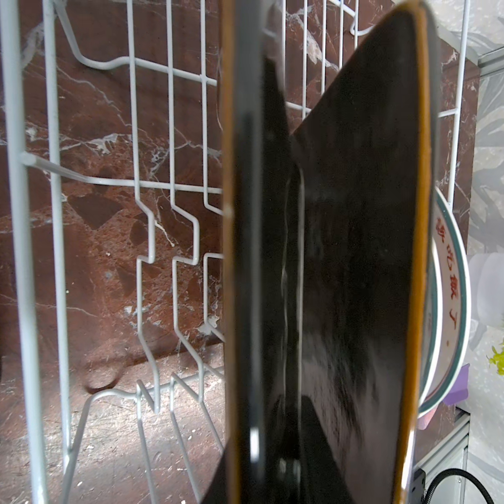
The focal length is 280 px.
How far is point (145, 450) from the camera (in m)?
0.242
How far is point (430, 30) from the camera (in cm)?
6.6
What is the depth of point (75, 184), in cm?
20.0
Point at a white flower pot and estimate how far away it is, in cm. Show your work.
Pixel: (494, 268)
Edges: (479, 323), (501, 253)
Apparent span = √((501 - 479)² + (323 - 253)²) = 73 px
Actual span ≈ 11.3 cm
Depth = focal length × actual span / apparent span = 280 × 11.3 / 73 = 43.3 cm
